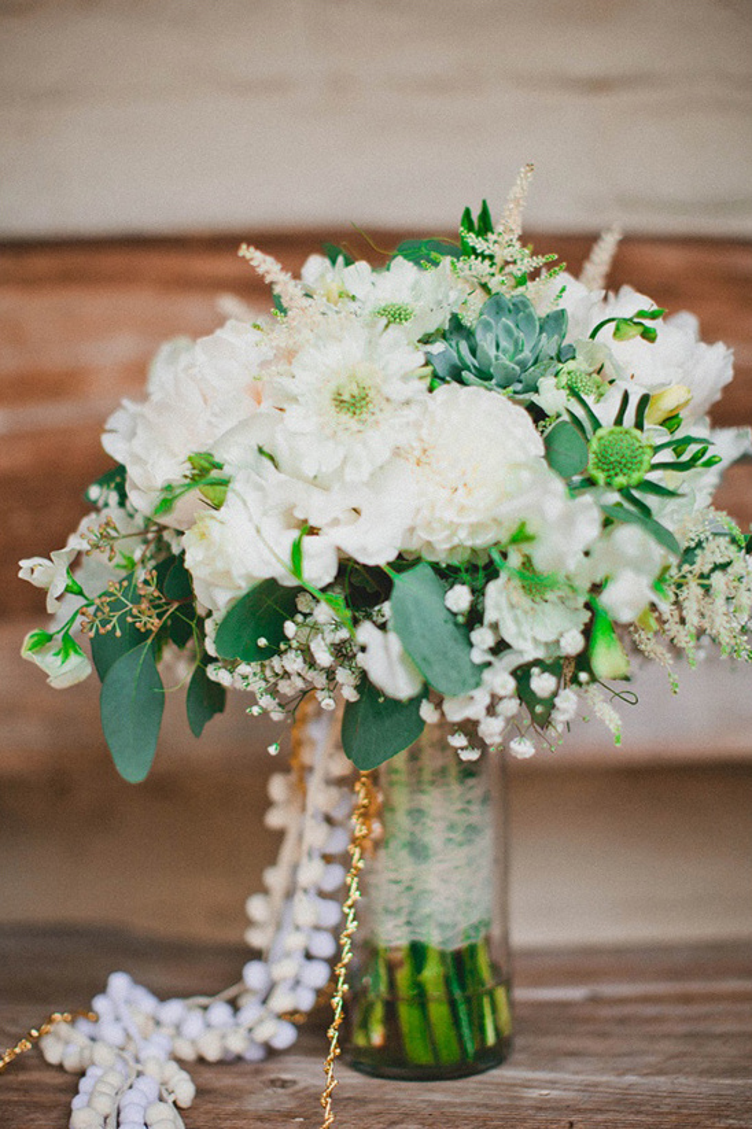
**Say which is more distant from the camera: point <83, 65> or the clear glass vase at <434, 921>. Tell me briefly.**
It's point <83, 65>.

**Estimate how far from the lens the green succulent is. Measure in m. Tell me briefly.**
It's about 0.627 meters away.

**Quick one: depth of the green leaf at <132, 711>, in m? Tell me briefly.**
I'd estimate 0.653 meters.

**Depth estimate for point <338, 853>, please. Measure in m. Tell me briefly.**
The camera is 0.768 meters from point <338, 853>.

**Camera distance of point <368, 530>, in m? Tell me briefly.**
Maybe 0.602 meters.

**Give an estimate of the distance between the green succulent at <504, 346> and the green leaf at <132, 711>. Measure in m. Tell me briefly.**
They're about 0.243 meters apart.

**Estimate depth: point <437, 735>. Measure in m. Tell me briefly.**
Somewhere near 0.703 meters.

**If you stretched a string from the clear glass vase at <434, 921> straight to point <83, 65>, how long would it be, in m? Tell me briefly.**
Just about 0.625 meters.

